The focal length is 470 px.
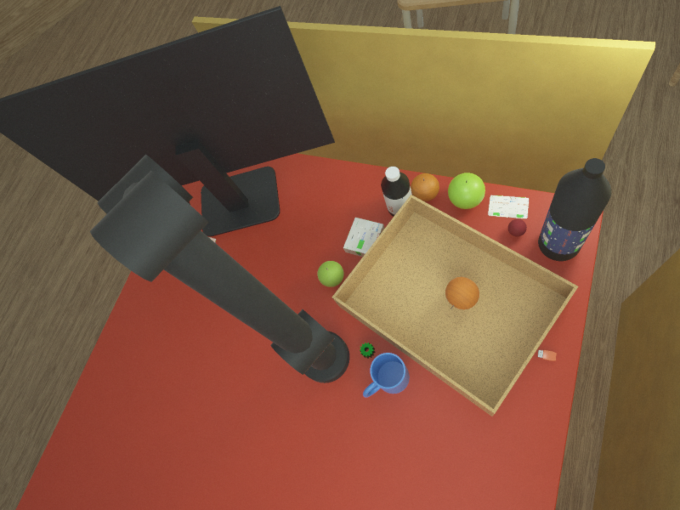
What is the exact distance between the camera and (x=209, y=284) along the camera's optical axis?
1.981 feet

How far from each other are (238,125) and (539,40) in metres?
0.676

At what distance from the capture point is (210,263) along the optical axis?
1.921 feet

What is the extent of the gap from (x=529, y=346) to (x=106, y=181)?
1018mm

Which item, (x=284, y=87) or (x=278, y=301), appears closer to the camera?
(x=278, y=301)

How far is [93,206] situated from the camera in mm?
2297

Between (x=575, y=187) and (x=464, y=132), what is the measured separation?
24.80 inches

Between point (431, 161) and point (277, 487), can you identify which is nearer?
point (277, 487)

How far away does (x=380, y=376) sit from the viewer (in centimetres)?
102.4

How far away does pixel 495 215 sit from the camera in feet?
3.630

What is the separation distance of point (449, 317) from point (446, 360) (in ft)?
0.310

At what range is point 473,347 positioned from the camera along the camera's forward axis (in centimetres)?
100.3

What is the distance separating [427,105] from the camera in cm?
133.2

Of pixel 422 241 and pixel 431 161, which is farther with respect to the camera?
pixel 431 161

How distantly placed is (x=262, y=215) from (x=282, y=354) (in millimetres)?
483

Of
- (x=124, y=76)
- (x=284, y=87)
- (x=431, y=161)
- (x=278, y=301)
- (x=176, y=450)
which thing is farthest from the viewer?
(x=431, y=161)

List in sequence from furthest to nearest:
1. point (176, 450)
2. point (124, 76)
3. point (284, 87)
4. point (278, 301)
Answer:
point (176, 450) > point (284, 87) > point (124, 76) > point (278, 301)

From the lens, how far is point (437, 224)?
1128 millimetres

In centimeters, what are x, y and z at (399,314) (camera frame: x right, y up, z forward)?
(13.3, -13.3, 106.8)

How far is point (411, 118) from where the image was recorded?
1.407 metres

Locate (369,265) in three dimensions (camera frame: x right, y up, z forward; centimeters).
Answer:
(6.8, -2.5, 110.5)

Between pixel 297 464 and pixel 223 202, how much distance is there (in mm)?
656

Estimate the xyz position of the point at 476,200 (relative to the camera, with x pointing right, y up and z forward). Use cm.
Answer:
(30.9, 12.4, 107.5)
